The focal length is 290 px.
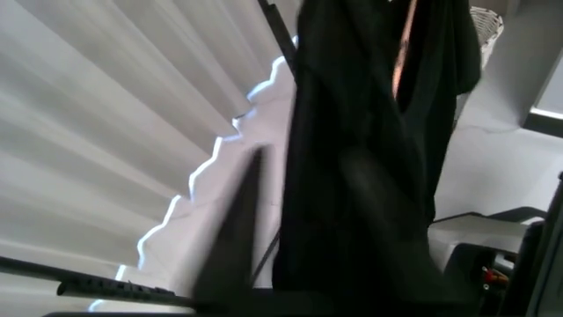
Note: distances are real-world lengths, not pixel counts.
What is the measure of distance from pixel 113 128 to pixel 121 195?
0.30 metres

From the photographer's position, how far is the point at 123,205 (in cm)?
121.4

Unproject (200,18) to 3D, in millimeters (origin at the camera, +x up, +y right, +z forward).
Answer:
(584, -325, 1178)

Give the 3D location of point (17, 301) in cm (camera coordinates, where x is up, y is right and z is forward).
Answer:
(-52.4, -96.6, 105.0)

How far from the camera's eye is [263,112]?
61.41 inches

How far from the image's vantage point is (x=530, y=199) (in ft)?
3.02

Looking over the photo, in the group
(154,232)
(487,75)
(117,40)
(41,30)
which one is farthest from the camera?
(154,232)

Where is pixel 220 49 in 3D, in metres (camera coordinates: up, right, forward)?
(0.510, -0.270, 1.320)

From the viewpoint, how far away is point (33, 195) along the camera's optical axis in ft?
3.13

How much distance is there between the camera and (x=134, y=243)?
1.34m

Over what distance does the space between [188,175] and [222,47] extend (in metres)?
0.64

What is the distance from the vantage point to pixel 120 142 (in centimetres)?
111.2

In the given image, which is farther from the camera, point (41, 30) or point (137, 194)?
point (137, 194)

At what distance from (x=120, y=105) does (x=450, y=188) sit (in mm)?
1252

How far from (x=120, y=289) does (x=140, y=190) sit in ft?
2.39

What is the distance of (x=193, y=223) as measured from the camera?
137.8 centimetres

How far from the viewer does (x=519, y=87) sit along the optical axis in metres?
1.10

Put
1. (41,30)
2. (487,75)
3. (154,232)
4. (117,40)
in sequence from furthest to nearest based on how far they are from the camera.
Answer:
(154,232) > (487,75) > (117,40) > (41,30)

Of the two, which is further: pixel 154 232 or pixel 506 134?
pixel 154 232

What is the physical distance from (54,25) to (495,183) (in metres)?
1.49

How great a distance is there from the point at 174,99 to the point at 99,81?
30.4cm

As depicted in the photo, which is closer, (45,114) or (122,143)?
(45,114)

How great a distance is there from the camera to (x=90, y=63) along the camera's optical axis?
927 millimetres
